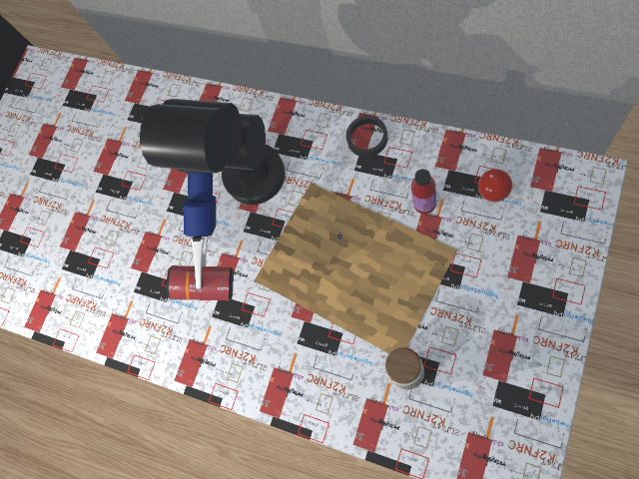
Q1. What depth would a depth sensor at the camera report for the jar at <404, 368>, in m?
A1. About 1.04 m

Q2. Ranking the point at <395, 98> and the can at <211, 280> by distance from the camera, which comes out farther?
A2. The point at <395, 98>

Q3. The bottle at <423, 192> and the point at <136, 37>: which is further from the camera?
A3. The point at <136, 37>

Q4. What distance is the point at <320, 292> from the camera at, in m?
A4. About 1.25 m

Q5. Where along the depth axis is the point at <542, 146>, counting from the camera, in m?
A5. About 1.25 m

Q6. Not the pixel distance, the real one: how far is the can at <211, 280> from the jar at <404, 368>, in m?
A6. About 0.40 m

